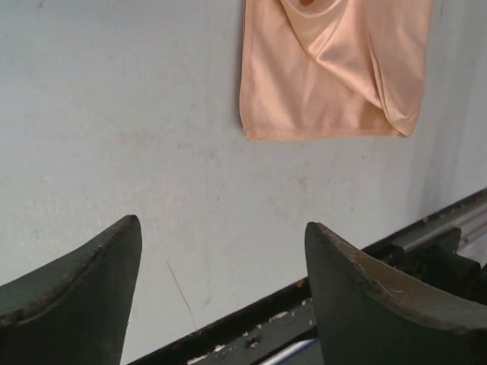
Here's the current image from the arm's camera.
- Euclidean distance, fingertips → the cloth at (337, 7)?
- Around 26.8 cm.
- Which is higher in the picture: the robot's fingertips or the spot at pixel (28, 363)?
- The robot's fingertips.
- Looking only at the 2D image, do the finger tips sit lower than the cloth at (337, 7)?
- Yes.
